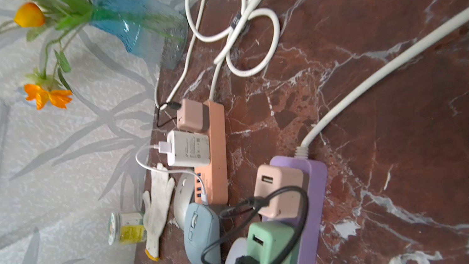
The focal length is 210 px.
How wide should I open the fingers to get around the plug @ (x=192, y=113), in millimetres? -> roughly 50 mm
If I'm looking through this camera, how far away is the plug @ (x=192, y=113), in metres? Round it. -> roughly 0.32 m
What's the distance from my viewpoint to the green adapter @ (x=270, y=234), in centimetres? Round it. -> roughly 17 cm
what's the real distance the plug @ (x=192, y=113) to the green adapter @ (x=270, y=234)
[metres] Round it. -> roughly 0.21 m
